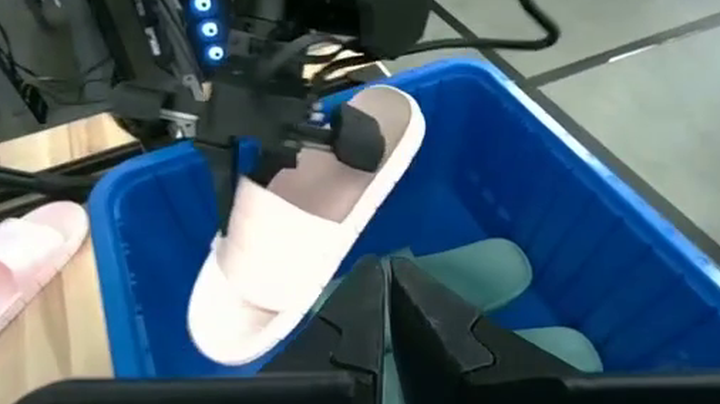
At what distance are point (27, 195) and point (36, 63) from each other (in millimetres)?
1751

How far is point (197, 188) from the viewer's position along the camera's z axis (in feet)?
1.541

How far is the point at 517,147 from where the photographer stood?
1.656 ft

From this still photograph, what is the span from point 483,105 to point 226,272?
353 mm

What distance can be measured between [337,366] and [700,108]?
255.7cm

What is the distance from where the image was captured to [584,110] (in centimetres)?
207.0

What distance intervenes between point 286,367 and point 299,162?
1.062 ft

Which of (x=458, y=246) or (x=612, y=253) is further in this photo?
(x=458, y=246)

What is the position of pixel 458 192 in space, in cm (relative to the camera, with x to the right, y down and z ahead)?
(13.7, -1.3, 64.8)

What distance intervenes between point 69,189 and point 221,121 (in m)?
0.487

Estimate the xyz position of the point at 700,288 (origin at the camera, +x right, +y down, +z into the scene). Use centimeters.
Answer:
(26.6, 6.7, 36.5)

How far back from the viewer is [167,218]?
0.473 meters

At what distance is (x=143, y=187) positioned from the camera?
0.435 m

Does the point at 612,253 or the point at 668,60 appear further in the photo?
the point at 668,60

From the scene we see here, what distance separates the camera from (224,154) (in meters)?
0.314

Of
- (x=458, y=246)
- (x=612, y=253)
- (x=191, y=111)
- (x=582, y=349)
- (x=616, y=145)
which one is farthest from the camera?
(x=616, y=145)

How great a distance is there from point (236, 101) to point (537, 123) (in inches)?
12.97

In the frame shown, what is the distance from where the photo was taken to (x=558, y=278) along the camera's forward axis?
0.514 m

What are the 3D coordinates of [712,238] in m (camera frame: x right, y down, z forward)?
(1.247, 0.129, 1.653)

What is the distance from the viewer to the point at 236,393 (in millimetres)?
35

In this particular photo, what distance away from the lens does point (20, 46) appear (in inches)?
82.37

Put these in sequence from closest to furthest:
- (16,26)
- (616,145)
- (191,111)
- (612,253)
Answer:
1. (191,111)
2. (612,253)
3. (616,145)
4. (16,26)

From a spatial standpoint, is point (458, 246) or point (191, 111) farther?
point (458, 246)
